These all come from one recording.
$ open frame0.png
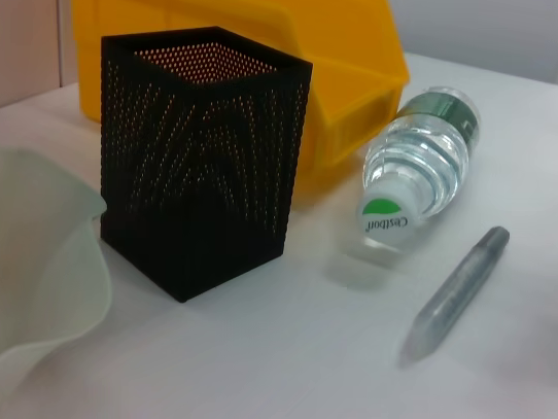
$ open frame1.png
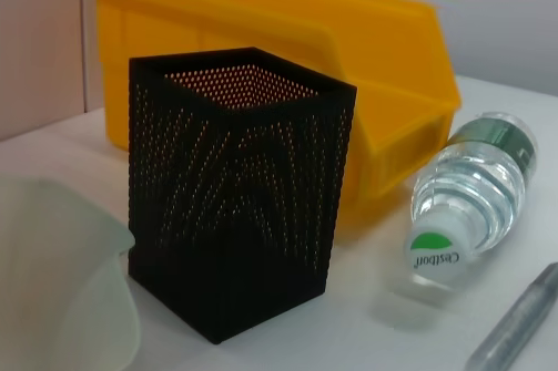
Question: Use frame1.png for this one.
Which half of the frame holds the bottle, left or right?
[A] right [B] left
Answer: [A] right

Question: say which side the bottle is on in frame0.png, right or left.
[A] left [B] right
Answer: [B] right

